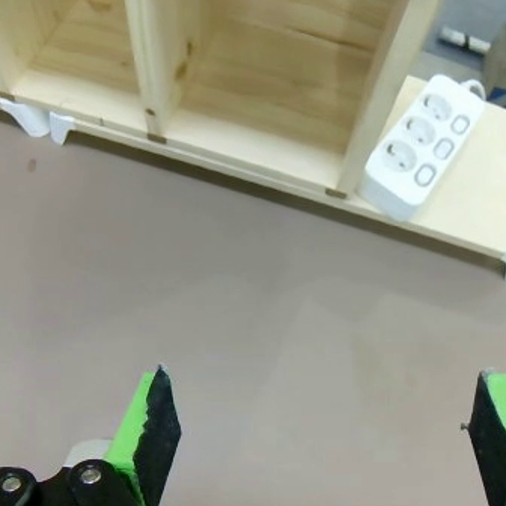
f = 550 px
Is the white power strip at pixel 410,161's width under 40 mm?
no
